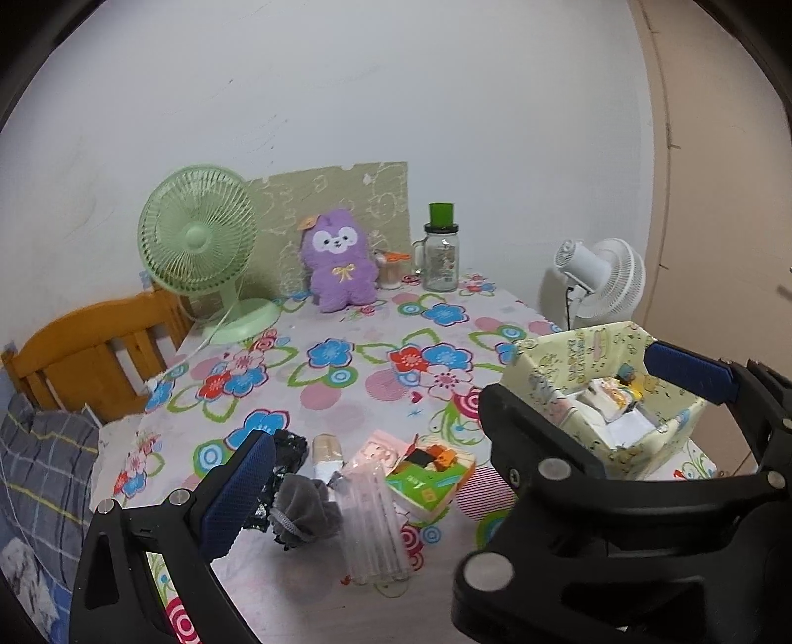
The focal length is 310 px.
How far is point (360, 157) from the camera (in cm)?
58.2
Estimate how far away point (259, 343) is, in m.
0.504
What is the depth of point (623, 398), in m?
0.272
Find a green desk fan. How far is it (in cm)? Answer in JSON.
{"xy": [196, 227], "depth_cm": 35.7}
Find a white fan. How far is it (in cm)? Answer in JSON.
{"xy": [609, 273], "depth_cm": 69.7}
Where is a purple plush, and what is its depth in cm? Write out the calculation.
Location: (334, 251)
Edges: (310, 268), (369, 252)
Apparent size = √((369 − 310)² + (268 − 252)²) = 61 px
Physical size ≈ 12.3 cm
Distance = focal length × physical size ÷ apparent size = 310 × 12.3 ÷ 61 = 62.5 cm
